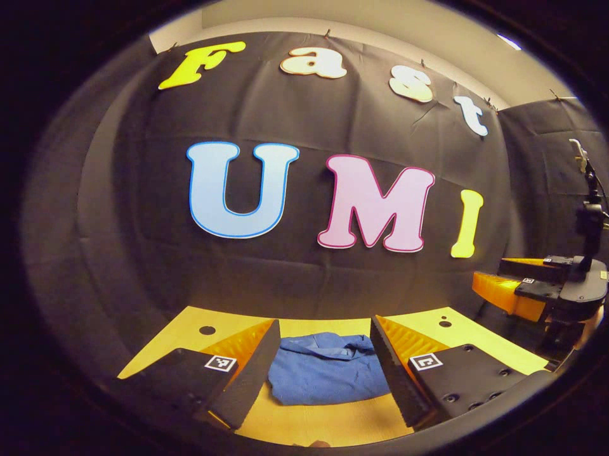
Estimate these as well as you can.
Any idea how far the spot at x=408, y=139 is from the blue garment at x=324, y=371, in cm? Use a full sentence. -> The real-world distance between the spot at x=408, y=139 and the blue garment at x=324, y=371 is approximately 77.1 cm.
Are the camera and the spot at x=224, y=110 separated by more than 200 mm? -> Yes
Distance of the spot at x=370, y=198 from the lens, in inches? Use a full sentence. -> In camera coordinates, the spot at x=370, y=198 has a depth of 21.6 in.
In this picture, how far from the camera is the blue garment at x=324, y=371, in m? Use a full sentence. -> The blue garment at x=324, y=371 has a depth from the camera of 0.363 m.
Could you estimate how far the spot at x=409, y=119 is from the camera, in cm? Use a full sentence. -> In this image, the depth of the spot at x=409, y=119 is roughly 50.1 cm.
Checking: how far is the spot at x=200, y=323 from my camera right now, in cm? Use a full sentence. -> From where the picture was taken, the spot at x=200, y=323 is about 55.0 cm away.
